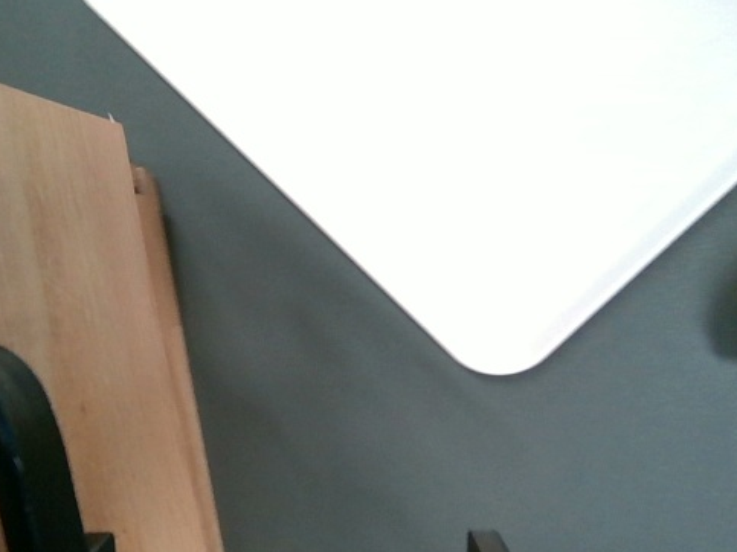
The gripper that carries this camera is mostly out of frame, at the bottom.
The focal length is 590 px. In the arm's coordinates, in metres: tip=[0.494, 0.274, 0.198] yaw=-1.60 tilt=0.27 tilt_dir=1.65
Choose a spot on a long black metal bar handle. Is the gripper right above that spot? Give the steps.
Long black metal bar handle: at (12, 461)
Spot straight below the gripper: (405, 371)
Gap right in the picture ~ -0.031 m
Gap up in the picture ~ 0.039 m, after correcting for the viewing angle (in raw pixels, the point is below the landing spot)
Picture right, in the arm's axes = (cos(yaw), sin(yaw)) = (cos(-1.60), sin(-1.60)) = (-0.029, -1.000)
Picture up, in the arm's axes = (-sin(yaw), cos(yaw)) = (1.000, -0.029)
Move = gap right * picture right + gap up * picture up = -0.031 * (-0.029, -1.000) + 0.039 * (1.000, -0.029) = (0.040, 0.030) m
Target = tip + move = (0.494, 0.274) + (0.040, 0.030) = (0.534, 0.304) m
Length of the move = sqrt(0.040**2 + 0.030**2) = 0.050 m
Lined up (within 0.02 m)? 0.050 >= 0.02, so no
